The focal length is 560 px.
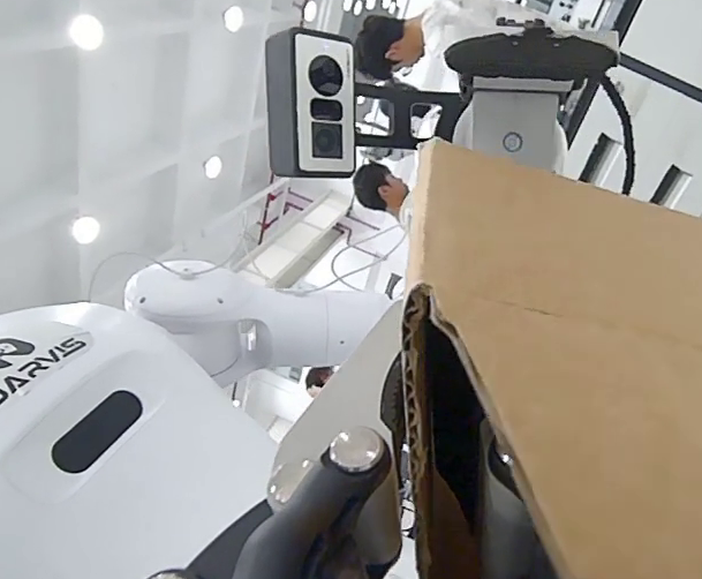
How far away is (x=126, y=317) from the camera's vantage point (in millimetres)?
473

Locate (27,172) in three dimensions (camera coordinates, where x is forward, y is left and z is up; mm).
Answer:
(4707, 2388, 858)

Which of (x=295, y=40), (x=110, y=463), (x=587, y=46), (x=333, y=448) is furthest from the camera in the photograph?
(x=110, y=463)

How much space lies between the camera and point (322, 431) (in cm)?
9.9

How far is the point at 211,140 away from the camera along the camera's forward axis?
6307mm

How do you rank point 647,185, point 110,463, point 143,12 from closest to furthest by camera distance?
point 110,463 → point 647,185 → point 143,12

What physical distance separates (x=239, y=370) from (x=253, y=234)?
22.940ft

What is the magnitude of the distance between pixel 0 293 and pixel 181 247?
1927 mm

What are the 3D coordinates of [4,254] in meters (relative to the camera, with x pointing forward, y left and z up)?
(4.728, 2.565, 0.247)

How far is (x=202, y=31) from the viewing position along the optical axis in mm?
5679

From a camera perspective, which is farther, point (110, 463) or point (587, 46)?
point (110, 463)

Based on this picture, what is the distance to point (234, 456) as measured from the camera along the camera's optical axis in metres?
0.427

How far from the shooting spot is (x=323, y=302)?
0.646 meters

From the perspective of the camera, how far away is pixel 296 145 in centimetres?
27.8

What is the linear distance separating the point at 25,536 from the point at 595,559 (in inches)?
13.82

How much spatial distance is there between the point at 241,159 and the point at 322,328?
21.423 ft

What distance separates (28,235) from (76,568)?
510.6 centimetres

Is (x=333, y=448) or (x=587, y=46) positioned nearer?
(x=333, y=448)

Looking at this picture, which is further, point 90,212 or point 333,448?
point 90,212

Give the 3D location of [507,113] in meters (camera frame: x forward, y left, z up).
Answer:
(0.241, -0.067, 0.078)

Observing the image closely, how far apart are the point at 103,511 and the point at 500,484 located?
1.105 feet

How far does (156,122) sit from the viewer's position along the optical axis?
18.463 ft

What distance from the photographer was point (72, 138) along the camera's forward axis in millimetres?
4932
